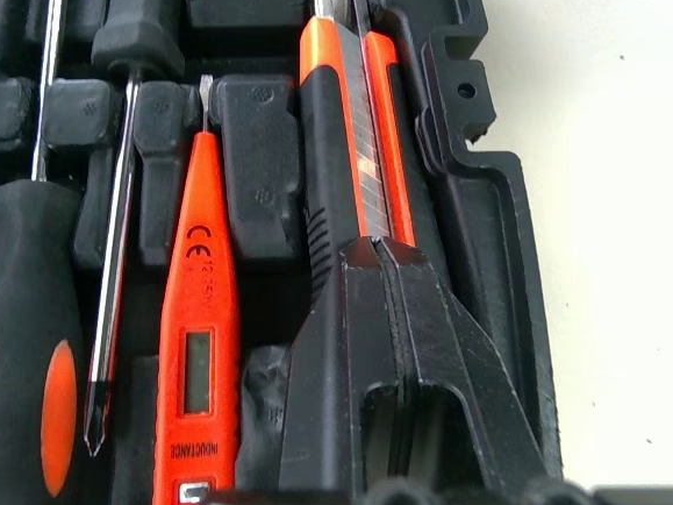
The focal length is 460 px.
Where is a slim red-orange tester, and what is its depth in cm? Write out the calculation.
Location: (200, 329)
Edges: (165, 291), (236, 294)
Apparent size = sqrt((236 - 165)^2 + (294 - 291)^2) = 71 px
Real size ≈ 1.5 cm
Distance = focal length * real size / apparent size = 460 * 1.5 / 71 = 9.7 cm
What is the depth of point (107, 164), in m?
0.114
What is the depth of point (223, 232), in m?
0.110
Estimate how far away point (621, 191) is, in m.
0.143
